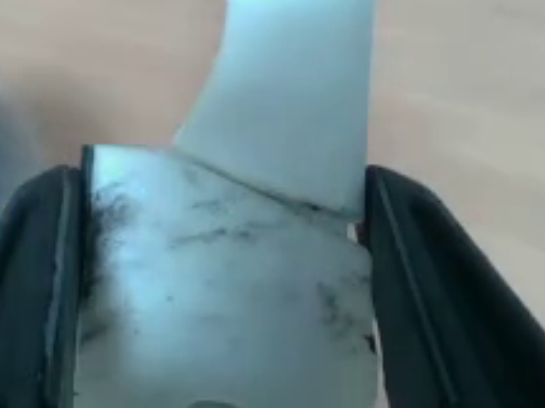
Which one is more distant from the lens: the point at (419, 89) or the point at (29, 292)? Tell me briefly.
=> Looks like the point at (419, 89).
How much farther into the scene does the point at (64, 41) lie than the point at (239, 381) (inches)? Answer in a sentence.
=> That's about 20.0 inches.
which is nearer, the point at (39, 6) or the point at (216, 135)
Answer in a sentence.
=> The point at (216, 135) sits closer.
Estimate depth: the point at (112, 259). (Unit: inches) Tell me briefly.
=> Roughly 4.9 inches.
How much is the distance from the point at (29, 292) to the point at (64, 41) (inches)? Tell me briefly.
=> Somewhere around 22.2 inches.
